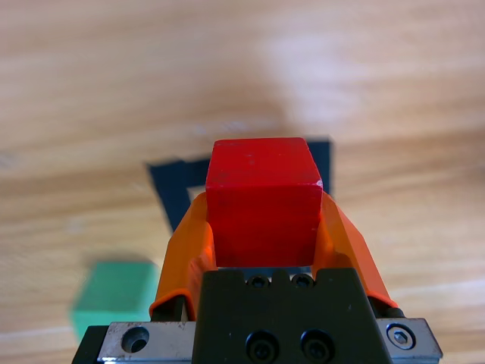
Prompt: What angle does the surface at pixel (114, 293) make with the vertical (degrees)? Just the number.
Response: 0

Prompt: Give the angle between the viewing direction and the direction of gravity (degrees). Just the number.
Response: 30

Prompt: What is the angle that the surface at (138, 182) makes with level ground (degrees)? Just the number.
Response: 0

